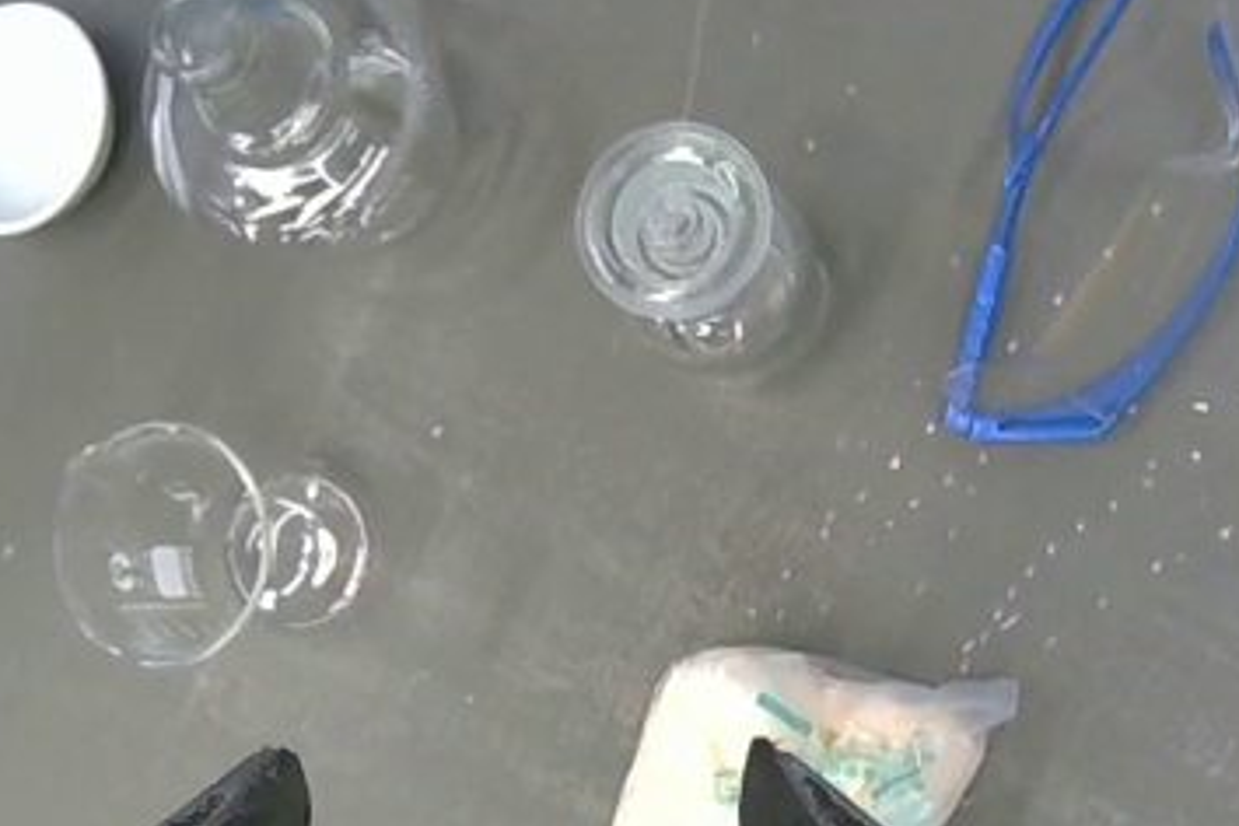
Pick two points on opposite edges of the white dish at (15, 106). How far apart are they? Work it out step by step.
Real size ~ 6.5 cm
Opposite edges: (12, 5), (12, 232)
Size in pixels = 232 - 5 = 227 px
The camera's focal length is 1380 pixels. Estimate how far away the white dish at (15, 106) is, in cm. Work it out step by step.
Distance = focal length * real size / size in pixels = 1380 * 6.5 / 227 = 39.5 cm
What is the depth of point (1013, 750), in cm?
33.3
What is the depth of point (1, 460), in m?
0.415
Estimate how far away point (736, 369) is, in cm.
35.1
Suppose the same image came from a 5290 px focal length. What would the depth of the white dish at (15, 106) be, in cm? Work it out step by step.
Distance = focal length * real size / size in pixels = 5290 * 6.5 / 227 = 151.5 cm
